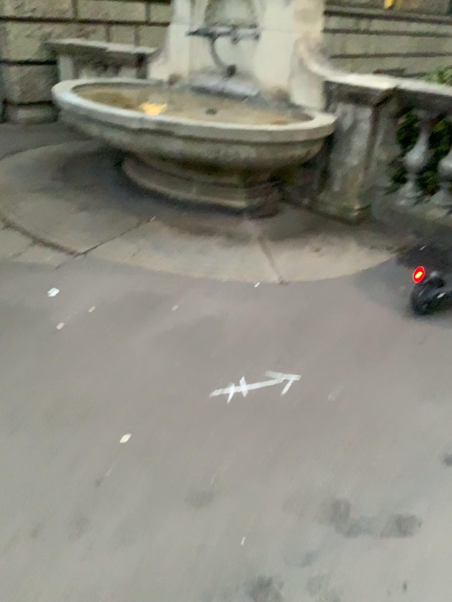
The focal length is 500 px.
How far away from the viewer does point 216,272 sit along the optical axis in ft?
10.7

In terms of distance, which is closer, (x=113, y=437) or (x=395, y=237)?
(x=113, y=437)

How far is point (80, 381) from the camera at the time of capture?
221cm

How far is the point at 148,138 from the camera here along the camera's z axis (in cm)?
362

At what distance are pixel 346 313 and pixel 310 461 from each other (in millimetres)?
1229

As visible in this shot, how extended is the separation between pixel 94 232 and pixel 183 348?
1673 millimetres

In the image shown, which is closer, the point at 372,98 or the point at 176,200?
the point at 372,98

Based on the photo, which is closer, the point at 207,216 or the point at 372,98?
the point at 372,98

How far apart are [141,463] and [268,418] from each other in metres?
0.56

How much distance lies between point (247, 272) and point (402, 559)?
205 centimetres

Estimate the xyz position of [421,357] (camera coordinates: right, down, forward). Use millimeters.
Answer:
(1005, 323, 2545)

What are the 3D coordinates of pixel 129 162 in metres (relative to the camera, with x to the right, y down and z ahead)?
(-0.89, -1.24, 4.64)

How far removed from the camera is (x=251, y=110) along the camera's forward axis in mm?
4484

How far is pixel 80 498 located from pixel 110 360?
809mm

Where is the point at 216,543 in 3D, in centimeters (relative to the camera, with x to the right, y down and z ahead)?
(-3, 77, 154)

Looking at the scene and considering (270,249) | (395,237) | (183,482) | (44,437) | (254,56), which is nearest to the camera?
(183,482)

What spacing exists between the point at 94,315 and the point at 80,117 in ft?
6.53

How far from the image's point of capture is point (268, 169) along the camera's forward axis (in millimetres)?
3785

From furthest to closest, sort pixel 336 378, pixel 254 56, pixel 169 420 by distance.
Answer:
pixel 254 56 → pixel 336 378 → pixel 169 420

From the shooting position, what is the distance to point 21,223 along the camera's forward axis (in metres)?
3.88

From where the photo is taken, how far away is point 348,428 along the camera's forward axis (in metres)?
2.06

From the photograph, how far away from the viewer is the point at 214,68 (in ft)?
15.6

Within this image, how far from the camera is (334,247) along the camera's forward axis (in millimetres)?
3783
